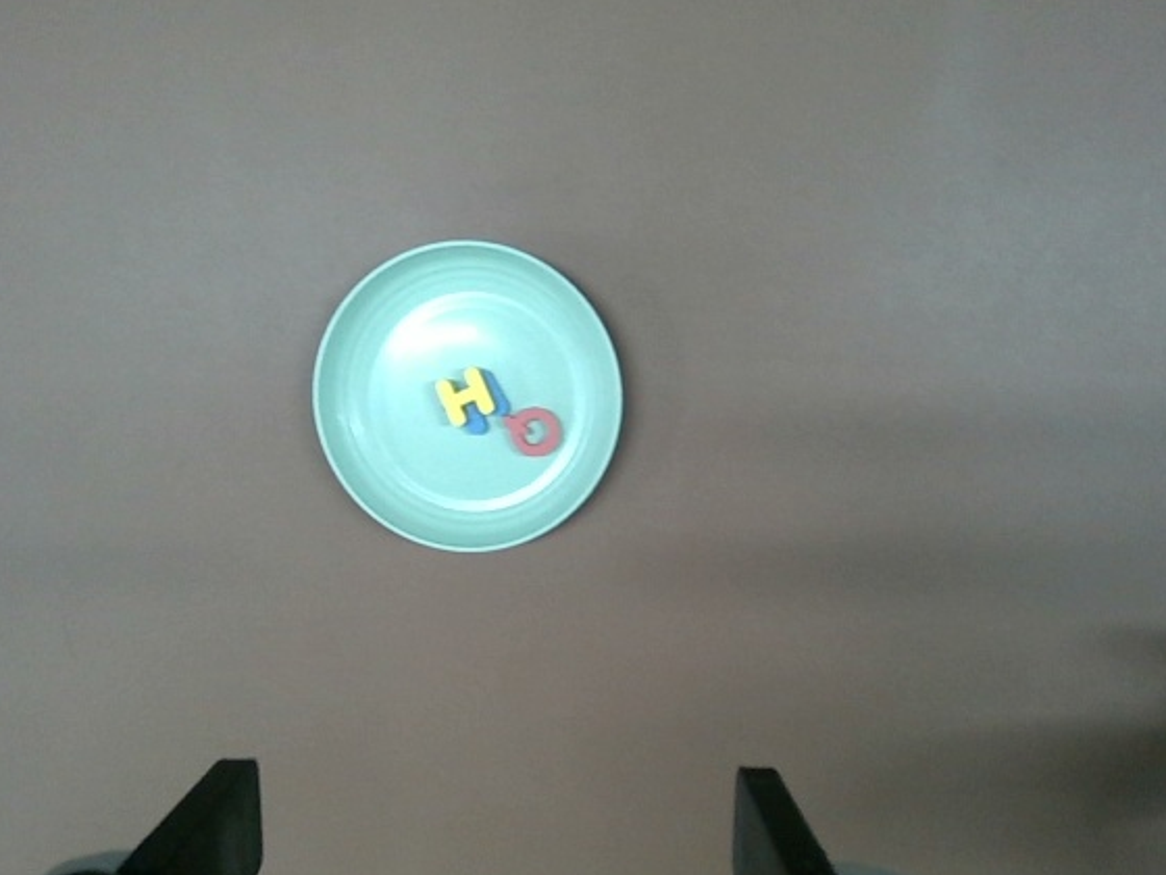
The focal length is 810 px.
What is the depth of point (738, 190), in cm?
50.9
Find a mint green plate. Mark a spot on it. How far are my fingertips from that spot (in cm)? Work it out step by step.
Where the fingertips would meet: at (499, 808), depth ≈ 16.4 cm
Mint green plate: at (482, 482), depth ≈ 54.8 cm
Ahead = object depth - fingertip depth = 54.8 - 16.4 = 38.4 cm
Right of the fingertips ≈ -3.6 cm
Down from the fingertips ≈ -7.6 cm
Distance = sqrt(ahead^2 + right^2 + down^2) = sqrt(38.4^2 + (-3.6)^2 + (-7.6)^2) = 39.3 cm
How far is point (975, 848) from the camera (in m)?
0.595
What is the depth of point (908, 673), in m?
0.570
